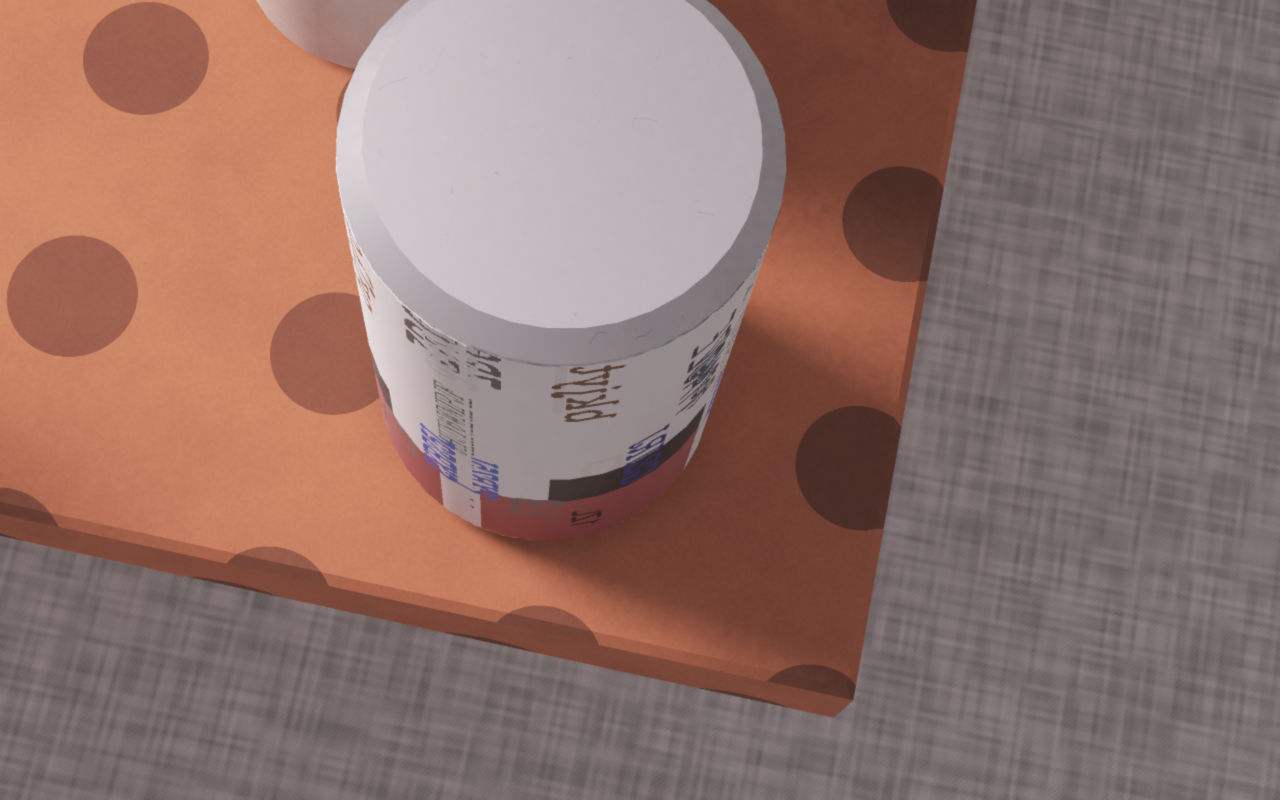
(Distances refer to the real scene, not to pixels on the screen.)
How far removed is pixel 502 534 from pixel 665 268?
120mm

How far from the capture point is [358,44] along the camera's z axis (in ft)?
1.37

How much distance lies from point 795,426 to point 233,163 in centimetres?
12.8

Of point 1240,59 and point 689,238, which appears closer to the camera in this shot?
point 689,238

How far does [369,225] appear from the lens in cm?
29.1

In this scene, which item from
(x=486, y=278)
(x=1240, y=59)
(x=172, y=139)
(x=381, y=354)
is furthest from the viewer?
(x=1240, y=59)

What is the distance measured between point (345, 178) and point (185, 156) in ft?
0.45

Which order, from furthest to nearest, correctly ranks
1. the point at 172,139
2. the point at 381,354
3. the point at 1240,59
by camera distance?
the point at 1240,59 → the point at 172,139 → the point at 381,354

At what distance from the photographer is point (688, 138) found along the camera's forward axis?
11.68 inches

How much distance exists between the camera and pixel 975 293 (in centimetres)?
125.9

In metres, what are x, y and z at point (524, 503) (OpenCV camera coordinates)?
(-0.021, 0.019, 0.370)

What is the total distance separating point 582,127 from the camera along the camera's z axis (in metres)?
0.30

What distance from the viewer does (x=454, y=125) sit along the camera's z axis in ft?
0.97

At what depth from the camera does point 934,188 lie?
43.0 centimetres

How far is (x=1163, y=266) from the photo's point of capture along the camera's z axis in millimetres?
1272

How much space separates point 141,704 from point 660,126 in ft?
3.04

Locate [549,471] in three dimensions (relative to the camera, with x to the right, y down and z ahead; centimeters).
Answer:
(-1.5, 1.2, 34.7)

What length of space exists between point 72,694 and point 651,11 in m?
0.94

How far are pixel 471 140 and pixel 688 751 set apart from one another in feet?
2.97

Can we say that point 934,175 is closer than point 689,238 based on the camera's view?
No

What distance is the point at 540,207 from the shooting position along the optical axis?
29.2 cm

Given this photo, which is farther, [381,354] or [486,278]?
[381,354]

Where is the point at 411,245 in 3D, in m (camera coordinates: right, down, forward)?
(-0.032, -0.022, 0.289)
